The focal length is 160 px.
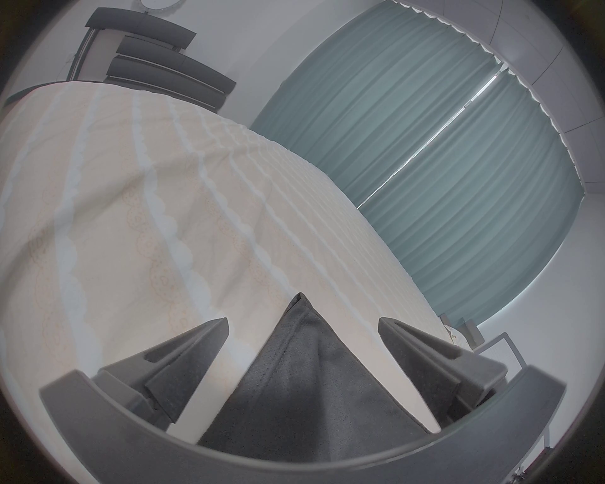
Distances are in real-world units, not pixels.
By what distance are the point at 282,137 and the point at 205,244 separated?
1851 millimetres

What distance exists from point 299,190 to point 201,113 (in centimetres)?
31.3

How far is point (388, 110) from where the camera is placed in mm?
1053

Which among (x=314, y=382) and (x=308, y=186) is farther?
(x=308, y=186)

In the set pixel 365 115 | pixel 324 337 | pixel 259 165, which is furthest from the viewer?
pixel 365 115

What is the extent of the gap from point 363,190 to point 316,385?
1.433m

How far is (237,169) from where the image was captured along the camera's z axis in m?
0.250

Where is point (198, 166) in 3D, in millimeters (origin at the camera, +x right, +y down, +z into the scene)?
(-134, -99, 180)

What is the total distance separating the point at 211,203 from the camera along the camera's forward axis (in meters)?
0.162

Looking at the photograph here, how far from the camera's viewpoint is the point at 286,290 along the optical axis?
15.9 centimetres

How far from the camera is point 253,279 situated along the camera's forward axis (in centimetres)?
14.2

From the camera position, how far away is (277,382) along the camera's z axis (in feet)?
0.299

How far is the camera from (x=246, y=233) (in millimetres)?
172

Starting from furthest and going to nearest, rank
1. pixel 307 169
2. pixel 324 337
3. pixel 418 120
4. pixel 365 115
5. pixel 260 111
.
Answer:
pixel 260 111 > pixel 365 115 > pixel 418 120 > pixel 307 169 > pixel 324 337

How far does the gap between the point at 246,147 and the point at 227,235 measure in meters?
0.284

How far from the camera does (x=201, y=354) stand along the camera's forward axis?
0.063 metres

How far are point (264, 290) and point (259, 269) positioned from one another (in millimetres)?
21

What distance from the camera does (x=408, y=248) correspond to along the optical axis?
4.058 feet

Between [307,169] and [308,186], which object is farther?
[307,169]

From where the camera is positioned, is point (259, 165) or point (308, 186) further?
point (308, 186)

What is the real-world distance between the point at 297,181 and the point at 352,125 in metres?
1.271

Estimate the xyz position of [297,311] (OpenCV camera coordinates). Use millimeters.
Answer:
(-3, 64, 145)

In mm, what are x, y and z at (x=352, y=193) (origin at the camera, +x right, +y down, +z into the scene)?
(447, -438, 1361)
